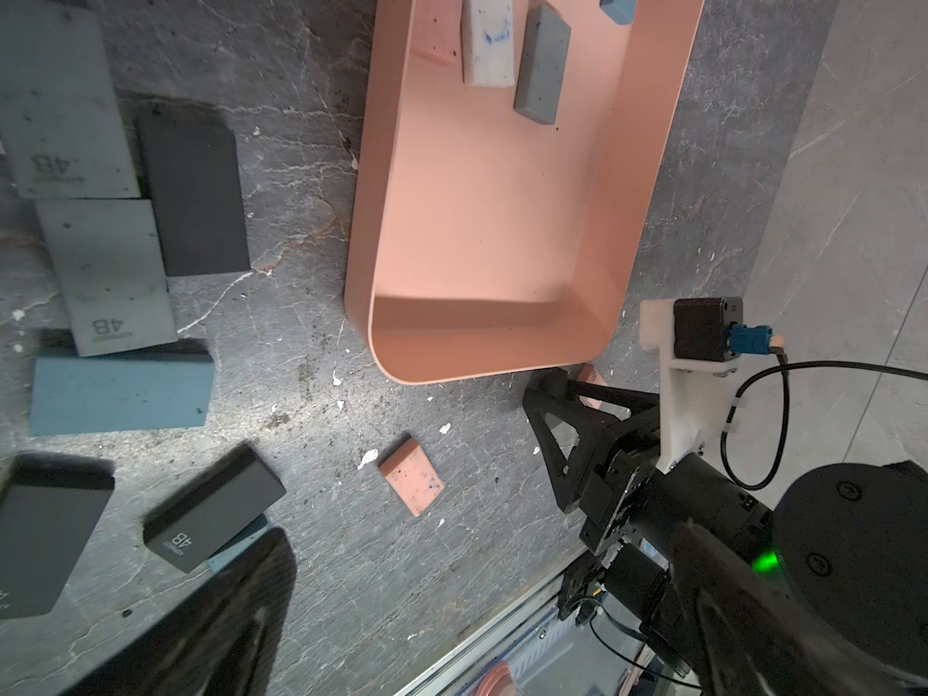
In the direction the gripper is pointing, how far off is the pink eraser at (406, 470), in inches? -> about 4.0 in
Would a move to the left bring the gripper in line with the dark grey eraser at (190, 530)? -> yes
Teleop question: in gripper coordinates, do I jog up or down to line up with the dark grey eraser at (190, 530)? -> down
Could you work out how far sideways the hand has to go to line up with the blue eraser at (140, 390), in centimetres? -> left 11.6 cm
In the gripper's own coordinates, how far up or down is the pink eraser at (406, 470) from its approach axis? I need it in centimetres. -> down 7.7 cm
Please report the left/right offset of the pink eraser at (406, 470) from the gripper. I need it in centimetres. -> left 4.4 cm
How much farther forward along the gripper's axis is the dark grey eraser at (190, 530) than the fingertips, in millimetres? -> about 43 mm
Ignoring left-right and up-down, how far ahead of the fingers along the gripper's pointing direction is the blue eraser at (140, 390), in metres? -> about 0.047 m
